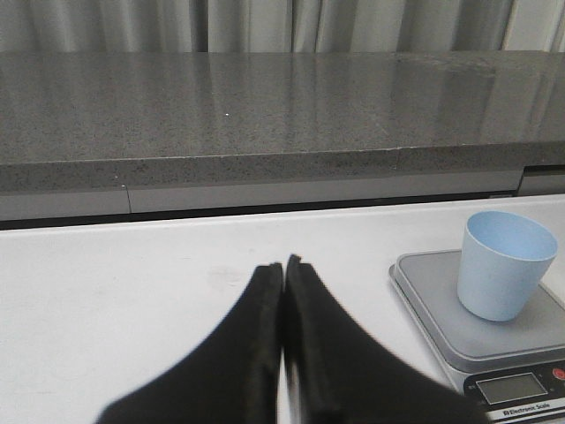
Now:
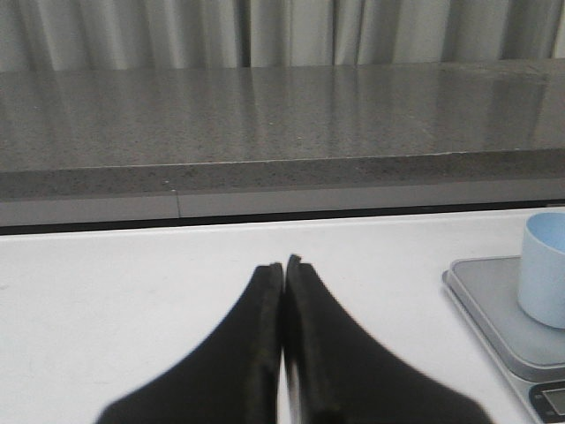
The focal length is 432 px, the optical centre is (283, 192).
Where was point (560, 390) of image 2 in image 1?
[490, 380]
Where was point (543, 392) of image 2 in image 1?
[476, 383]
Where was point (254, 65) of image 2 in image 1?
[212, 51]
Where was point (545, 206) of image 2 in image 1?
[487, 197]
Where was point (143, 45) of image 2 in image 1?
[93, 26]
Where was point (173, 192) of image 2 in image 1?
[122, 187]
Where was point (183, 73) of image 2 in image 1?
[136, 57]
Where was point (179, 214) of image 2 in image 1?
[128, 209]
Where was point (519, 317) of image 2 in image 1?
[458, 310]
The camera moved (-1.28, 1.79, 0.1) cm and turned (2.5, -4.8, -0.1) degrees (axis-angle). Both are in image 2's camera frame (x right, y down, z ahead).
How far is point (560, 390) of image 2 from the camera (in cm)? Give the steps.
In image 1: (490, 380)
Lens distortion: small
Without the rotation = (490, 380) rotated by (-2.5, 4.8, 0.1) degrees = (541, 413)
Shift in y = 413 - 390 = 23 px
Pixels from centre = 413 - 192 = 221 px
Depth = (focal length × move down - pixels from centre × move ahead) / shift = (432 × 1.79 - 221 × 0.1) / 23 = (773.28 - 22.1) / 23 = 751.18 / 23 = 32.7 cm
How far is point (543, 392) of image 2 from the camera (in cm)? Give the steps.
In image 1: (476, 383)
Lens distortion: small
Without the rotation = (476, 383) rotated by (-2.5, 4.8, 0.1) degrees = (526, 415)
Shift in y = 415 - 392 = 23 px
Pixels from centre = 415 - 192 = 223 px
Depth = (focal length × move down - pixels from centre × move ahead) / shift = (432 × 1.79 - 223 × 0.1) / 23 = (773.28 - 22.3) / 23 = 750.98 / 23 = 32.7 cm
